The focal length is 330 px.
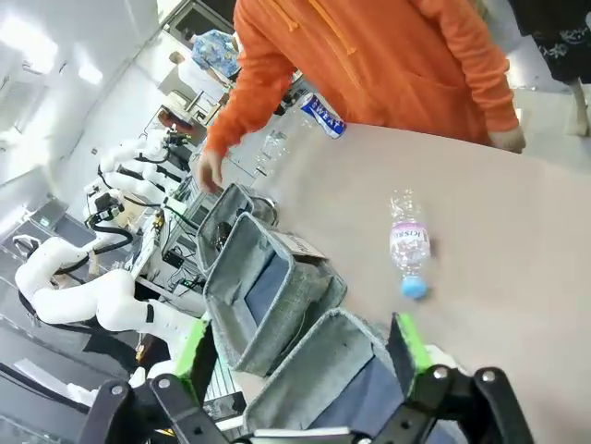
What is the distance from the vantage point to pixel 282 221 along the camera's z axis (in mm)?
825

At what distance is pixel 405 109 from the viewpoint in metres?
0.68

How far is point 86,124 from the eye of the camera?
15.096 ft

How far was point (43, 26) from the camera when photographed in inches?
77.61

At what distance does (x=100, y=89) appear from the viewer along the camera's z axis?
13.973 feet

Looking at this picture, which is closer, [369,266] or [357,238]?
[369,266]

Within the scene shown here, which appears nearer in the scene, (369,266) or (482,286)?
(482,286)

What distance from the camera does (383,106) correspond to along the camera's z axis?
70.7 centimetres

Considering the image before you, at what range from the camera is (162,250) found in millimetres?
2490

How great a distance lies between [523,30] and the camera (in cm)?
88.3

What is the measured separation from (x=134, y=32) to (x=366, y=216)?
17.038 feet

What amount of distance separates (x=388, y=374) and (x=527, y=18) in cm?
126.2

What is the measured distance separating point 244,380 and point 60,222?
5.61 m

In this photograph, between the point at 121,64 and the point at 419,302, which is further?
the point at 121,64

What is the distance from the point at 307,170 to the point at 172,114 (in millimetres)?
5139

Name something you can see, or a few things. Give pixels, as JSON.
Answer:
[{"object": "small clear plastic bottle", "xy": [408, 244]}]

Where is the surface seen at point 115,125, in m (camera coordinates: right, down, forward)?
(-3.039, -1.744, 4.880)

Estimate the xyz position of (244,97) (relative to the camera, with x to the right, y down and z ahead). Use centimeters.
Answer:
(-13.4, -34.0, 81.4)
